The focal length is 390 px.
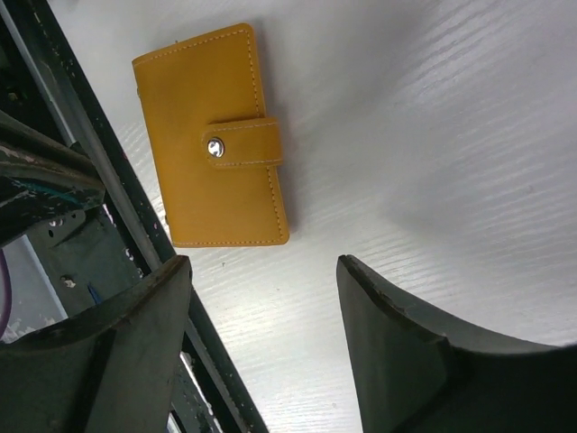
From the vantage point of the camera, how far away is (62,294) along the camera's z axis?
314 millimetres

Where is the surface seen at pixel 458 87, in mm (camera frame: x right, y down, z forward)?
(62, -48, 147)

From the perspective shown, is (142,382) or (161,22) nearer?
(142,382)

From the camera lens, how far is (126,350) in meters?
0.080

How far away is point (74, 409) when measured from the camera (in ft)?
0.195

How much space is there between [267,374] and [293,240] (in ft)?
0.302

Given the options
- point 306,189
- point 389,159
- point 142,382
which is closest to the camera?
point 142,382

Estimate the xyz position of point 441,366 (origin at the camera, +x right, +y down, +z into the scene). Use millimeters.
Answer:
(24, 23, 62)

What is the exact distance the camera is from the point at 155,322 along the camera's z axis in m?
0.100

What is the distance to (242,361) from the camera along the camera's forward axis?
0.793ft

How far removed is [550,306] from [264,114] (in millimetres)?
138

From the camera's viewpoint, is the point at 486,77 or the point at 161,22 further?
the point at 161,22

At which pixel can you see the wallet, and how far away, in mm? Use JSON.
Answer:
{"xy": [224, 198], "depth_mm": 196}

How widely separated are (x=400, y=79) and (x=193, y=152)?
0.104m

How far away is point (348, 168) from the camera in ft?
0.574

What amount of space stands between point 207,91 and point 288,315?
0.124 m

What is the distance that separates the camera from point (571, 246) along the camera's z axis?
0.143 meters

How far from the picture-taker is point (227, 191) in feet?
0.636
